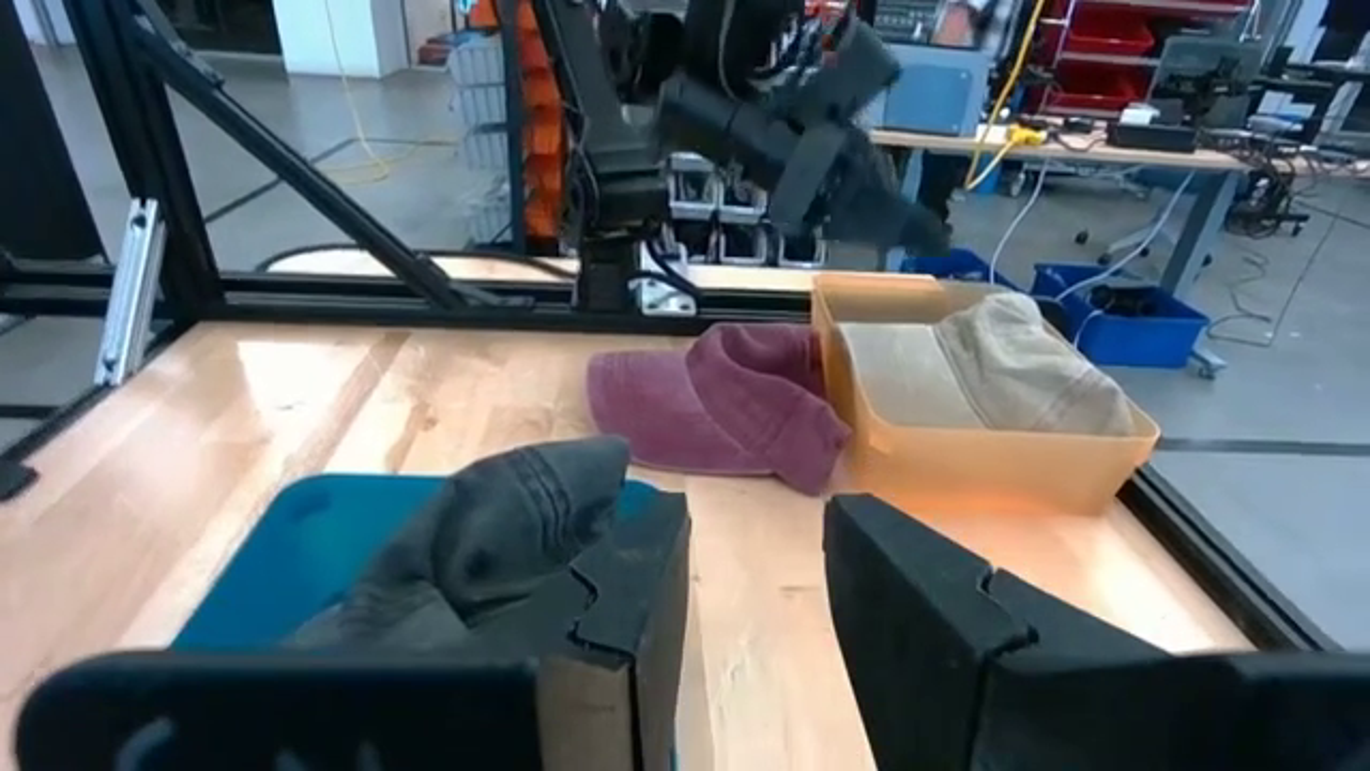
**depth relative to the camera, the blue tray at pixel column 335, row 515 vs the beige hat at pixel column 977, row 371: farther or closer?
a: closer
b: farther**
a

**Pretend the robot grabs the beige hat at pixel column 977, row 371 and brings it to the blue tray at pixel column 335, row 515. Does the gripper carry it left or right in the frame?
a: right
b: left**
b

**Work out the camera-relative left/right, up/down and forward/back move that takes the blue tray at pixel column 335, row 515 to the spot where the maroon hat at pixel column 716, row 407 is.
a: left by 193 mm, then down by 49 mm, then forward by 137 mm
b: left by 193 mm, then up by 49 mm, then forward by 137 mm
c: right by 193 mm, then down by 49 mm, then forward by 137 mm
d: right by 193 mm, then up by 49 mm, then forward by 137 mm**
d

**Up or down in the image: which way must the blue tray at pixel column 335, row 515 move to reach the beige hat at pixel column 977, row 371?
a: down
b: up**
b

